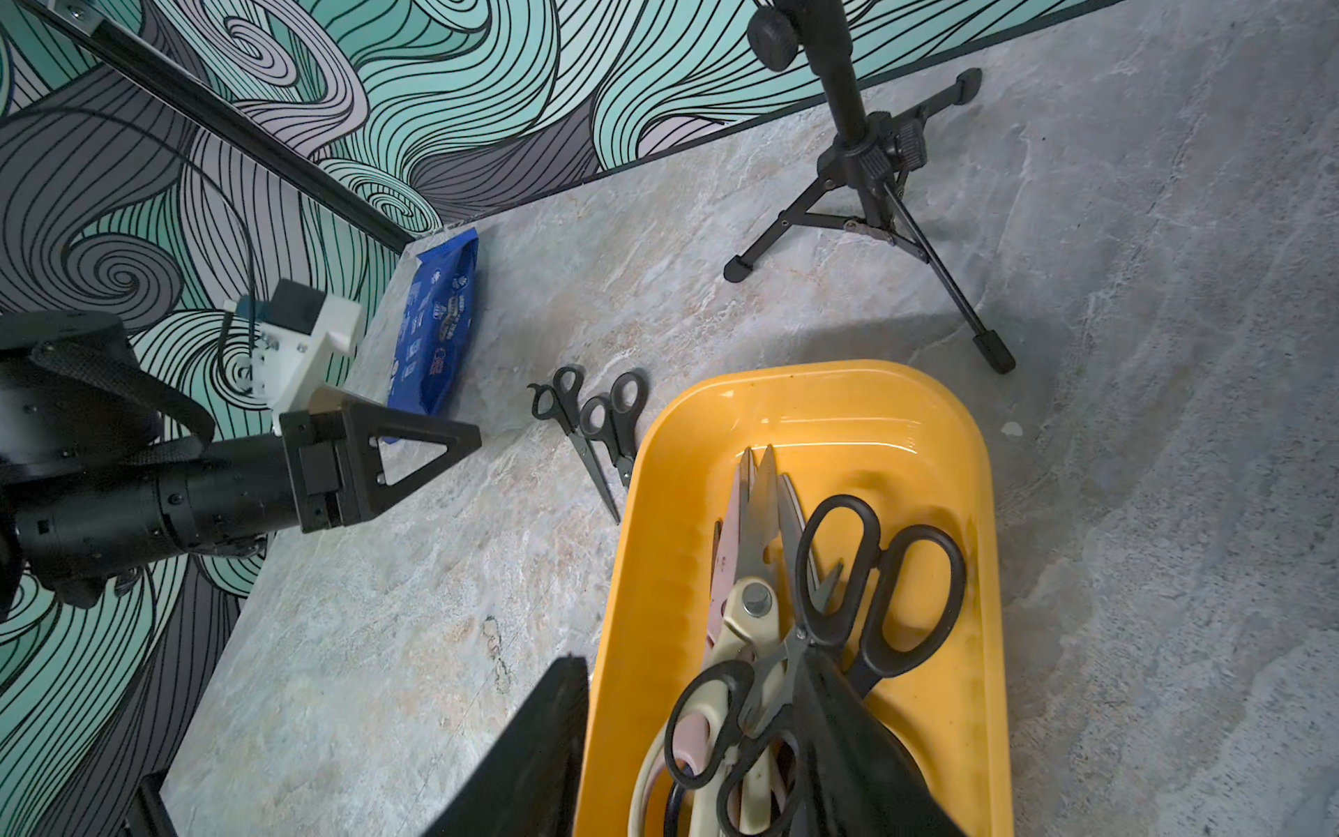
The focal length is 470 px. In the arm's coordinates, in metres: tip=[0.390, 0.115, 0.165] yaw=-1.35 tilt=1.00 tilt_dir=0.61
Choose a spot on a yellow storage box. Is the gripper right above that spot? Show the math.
Yellow storage box: pixel (855, 434)
Going straight down, the gripper lands at: (853, 661)
Gap right in the image ≈ 0.015 m
Gap up in the image ≈ 0.101 m
Image right, in the arm's axes = (cos(yaw), sin(yaw)) = (cos(-1.35), sin(-1.35)) = (0.219, -0.976)
Image up, in the arm's axes = (-sin(yaw), cos(yaw)) = (0.976, 0.219)
Move = gap right * image right + gap up * image up = 0.015 * (0.219, -0.976) + 0.101 * (0.976, 0.219) = (0.102, 0.007) m
Target = tip + move = (0.390, 0.115) + (0.102, 0.007) = (0.492, 0.122) m
Length of the move = sqrt(0.102^2 + 0.007^2) = 0.102 m
Lined up (within 0.02 m)? 0.102 >= 0.02, so no
